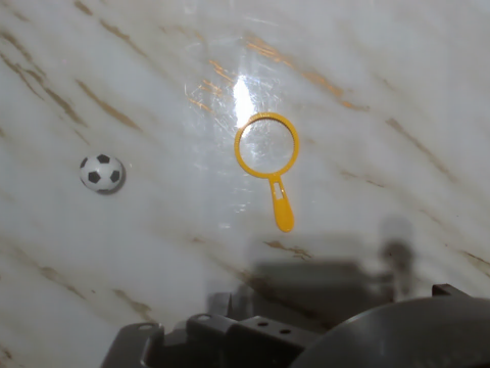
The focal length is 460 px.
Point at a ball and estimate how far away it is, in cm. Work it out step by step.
Location: (102, 169)
Edges: (80, 173), (123, 173)
Size in pixels = 123 − 80 = 43 px
True size ≈ 3.5 cm
Depth = focal length × true size ÷ size in pixels = 460 × 3.5 ÷ 43 = 37.4 cm
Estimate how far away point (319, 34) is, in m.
0.424
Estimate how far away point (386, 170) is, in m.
0.427
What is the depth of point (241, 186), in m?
0.427
